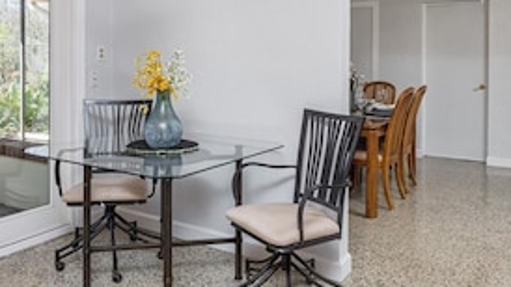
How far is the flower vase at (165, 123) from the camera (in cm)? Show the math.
Opposite edges: (162, 90), (162, 149)
Physical size ~ 32.0 cm
Size in pixels = 149 - 90 = 59 px
Focal length ~ 480 px
Depth = focal length * physical size / size in pixels = 480 * 32.0 / 59 = 260.3 cm
